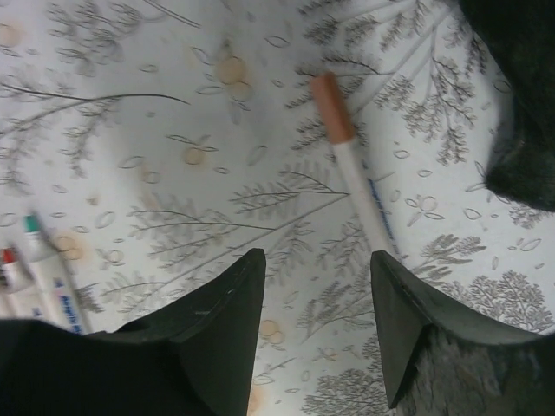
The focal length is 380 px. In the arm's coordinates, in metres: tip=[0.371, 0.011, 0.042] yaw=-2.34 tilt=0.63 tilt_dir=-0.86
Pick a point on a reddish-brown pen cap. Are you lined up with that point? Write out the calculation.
Reddish-brown pen cap: pixel (325, 88)
Where the gripper would land if lowered vertically: (313, 229)
Gap right in the image ~ 0.005 m
Gap up in the image ~ 0.066 m
Image right, in the arm's axes = (cos(yaw), sin(yaw)) = (cos(-2.34), sin(-2.34)) = (-0.696, -0.718)
Image up, in the arm's axes = (-sin(yaw), cos(yaw)) = (0.718, -0.696)
Move = gap right * image right + gap up * image up = 0.005 * (-0.696, -0.718) + 0.066 * (0.718, -0.696) = (0.044, -0.050) m
Goal = tip + move = (0.371, 0.011) + (0.044, -0.050) = (0.415, -0.039) m
Length of the move = sqrt(0.044**2 + (-0.050)**2) = 0.067 m
Lined up (within 0.02 m)? 0.067 >= 0.02, so no
